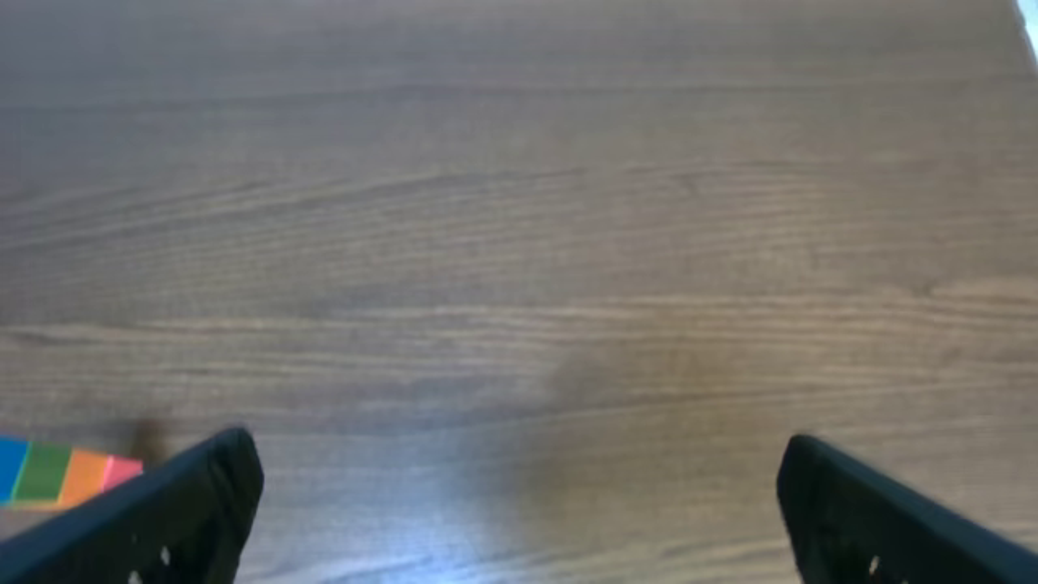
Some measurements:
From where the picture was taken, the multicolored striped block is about 10.2 inches away.
